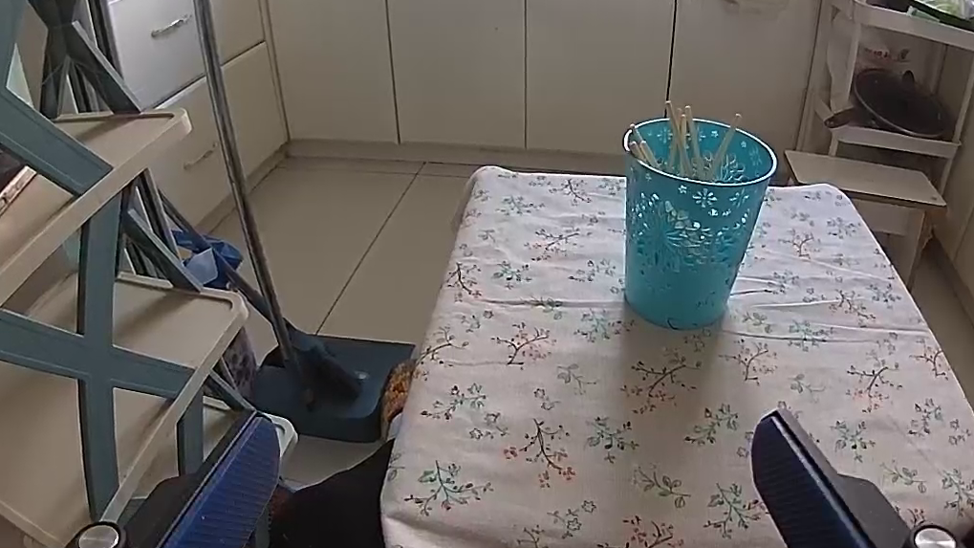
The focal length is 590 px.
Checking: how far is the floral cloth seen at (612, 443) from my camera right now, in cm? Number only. 42.9
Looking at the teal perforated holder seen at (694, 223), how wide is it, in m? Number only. 0.116
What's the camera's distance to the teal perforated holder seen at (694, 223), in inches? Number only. 18.1
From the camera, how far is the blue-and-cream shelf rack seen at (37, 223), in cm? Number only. 24.4
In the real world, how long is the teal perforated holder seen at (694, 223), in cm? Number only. 20.2
